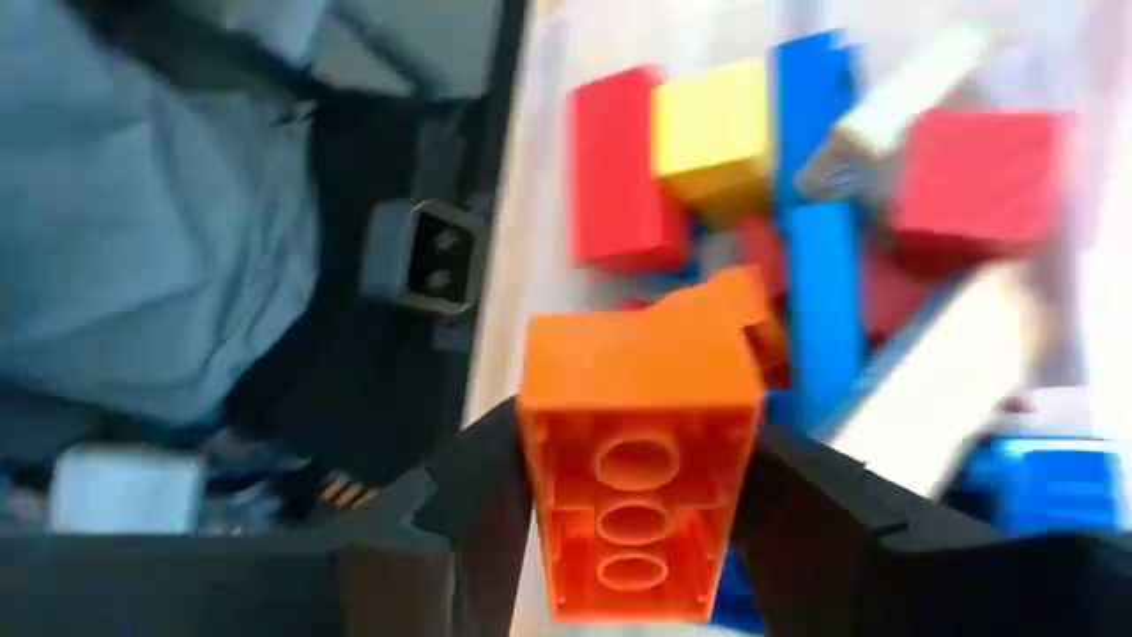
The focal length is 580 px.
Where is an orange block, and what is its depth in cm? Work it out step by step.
Pixel: (641, 441)
Edge pixels: (520, 443), (756, 443)
Size in the image = 756 - 520 = 236 px
True size ≈ 3.3 cm
Distance = focal length × true size / size in the image = 580 × 3.3 / 236 = 8.1 cm
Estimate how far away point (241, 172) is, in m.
0.550
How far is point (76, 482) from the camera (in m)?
0.518
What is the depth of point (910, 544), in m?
0.058
